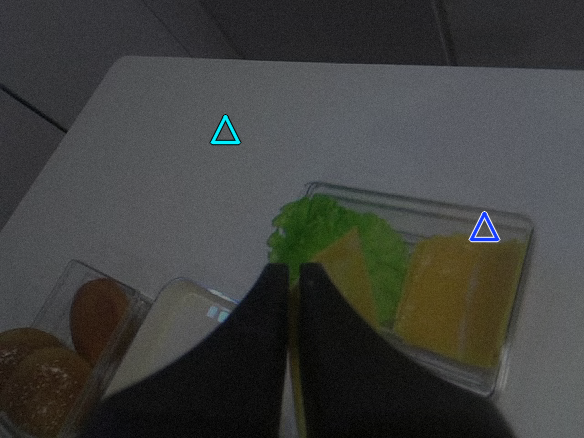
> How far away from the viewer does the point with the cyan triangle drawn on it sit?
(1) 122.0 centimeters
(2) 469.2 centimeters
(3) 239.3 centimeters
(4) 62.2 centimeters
4
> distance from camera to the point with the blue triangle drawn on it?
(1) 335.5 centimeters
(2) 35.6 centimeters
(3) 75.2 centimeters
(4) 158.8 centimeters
2
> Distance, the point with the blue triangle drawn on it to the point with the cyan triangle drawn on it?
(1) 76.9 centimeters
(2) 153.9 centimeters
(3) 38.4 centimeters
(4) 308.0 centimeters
3
